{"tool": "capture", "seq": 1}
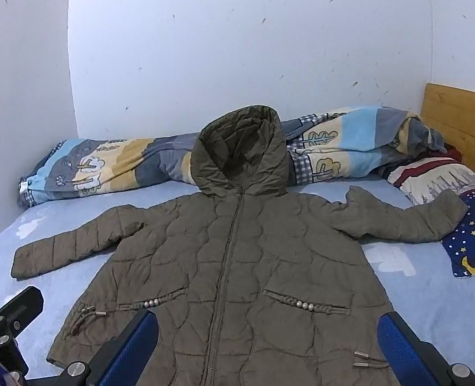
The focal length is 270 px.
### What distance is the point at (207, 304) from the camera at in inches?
around 15.0 inches

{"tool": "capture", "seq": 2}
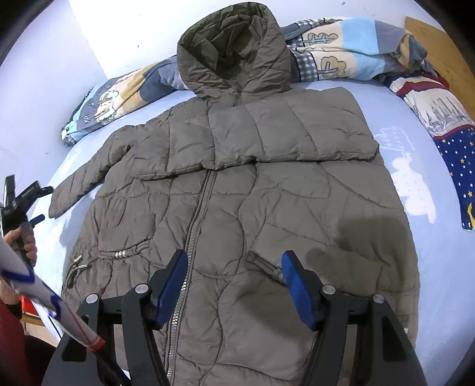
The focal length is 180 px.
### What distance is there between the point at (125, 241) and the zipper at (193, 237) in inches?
around 4.5 inches

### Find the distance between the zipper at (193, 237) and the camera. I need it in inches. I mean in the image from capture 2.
around 7.9 inches

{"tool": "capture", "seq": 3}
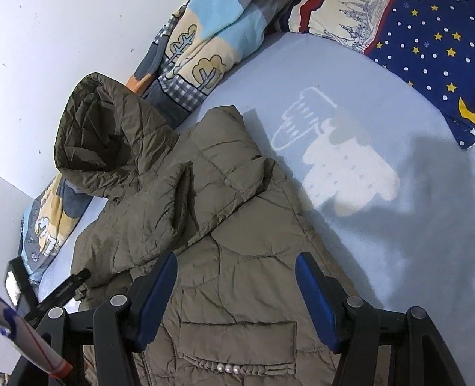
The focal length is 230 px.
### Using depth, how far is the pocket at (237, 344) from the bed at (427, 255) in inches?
around 7.9 inches

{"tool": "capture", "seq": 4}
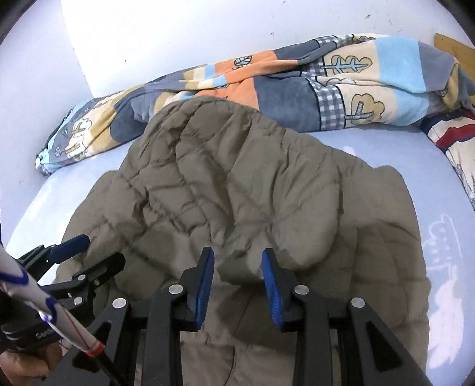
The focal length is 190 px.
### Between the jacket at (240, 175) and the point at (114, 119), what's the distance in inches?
around 19.2 inches

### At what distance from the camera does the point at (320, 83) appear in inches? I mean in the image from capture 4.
around 12.7 inches

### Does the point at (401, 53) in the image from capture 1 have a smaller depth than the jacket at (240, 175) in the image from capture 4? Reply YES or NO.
NO

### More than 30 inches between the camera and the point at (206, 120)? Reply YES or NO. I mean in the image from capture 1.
YES

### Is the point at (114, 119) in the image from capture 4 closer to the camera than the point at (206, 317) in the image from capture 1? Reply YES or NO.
NO

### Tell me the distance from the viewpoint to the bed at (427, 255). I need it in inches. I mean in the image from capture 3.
around 6.2 inches

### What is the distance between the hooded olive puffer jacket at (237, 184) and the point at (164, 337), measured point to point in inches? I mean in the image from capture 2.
around 7.9 inches

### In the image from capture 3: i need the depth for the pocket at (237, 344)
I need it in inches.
around 7.4 inches

